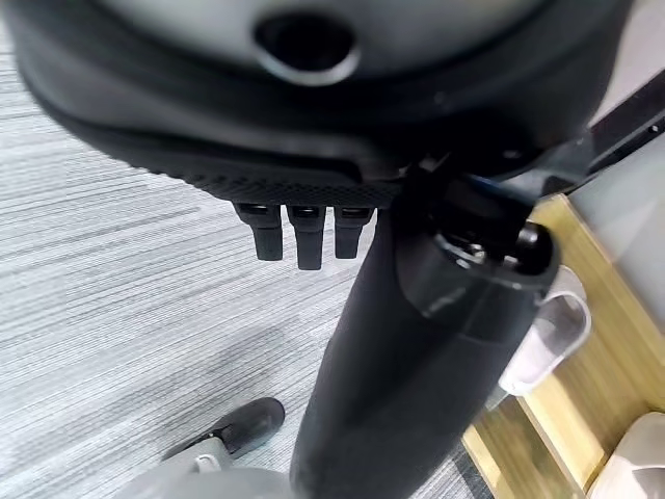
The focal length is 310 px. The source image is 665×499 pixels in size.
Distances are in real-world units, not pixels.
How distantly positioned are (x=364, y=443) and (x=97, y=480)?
579 millimetres

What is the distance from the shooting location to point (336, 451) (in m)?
0.080

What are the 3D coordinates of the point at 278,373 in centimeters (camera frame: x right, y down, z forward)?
(-12.2, 19.9, 55.9)

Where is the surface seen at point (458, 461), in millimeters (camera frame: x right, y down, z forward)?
(222, 399, 630)

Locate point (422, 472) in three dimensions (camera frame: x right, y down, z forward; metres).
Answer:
(0.018, 0.051, 0.077)

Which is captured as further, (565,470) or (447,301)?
(565,470)

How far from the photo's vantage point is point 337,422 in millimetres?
76

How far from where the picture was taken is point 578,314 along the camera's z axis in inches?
16.62

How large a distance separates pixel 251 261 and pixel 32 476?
429 mm

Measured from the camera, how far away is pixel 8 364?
44.7cm

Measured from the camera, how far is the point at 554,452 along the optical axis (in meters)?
0.388

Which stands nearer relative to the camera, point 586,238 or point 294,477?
point 294,477

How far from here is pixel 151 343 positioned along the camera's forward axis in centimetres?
51.2

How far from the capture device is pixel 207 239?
0.593 m

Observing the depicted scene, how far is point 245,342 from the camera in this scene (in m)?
0.558

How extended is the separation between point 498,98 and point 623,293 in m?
0.584

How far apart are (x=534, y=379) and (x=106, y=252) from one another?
67.7 cm

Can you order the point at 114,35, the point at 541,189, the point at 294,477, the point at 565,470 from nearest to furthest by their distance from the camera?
the point at 114,35 < the point at 541,189 < the point at 294,477 < the point at 565,470

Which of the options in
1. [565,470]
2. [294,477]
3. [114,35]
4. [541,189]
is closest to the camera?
[114,35]

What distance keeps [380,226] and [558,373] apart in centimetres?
47.0

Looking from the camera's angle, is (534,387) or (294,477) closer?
(294,477)

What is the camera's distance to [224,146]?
5.2cm

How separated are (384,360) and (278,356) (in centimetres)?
54.3
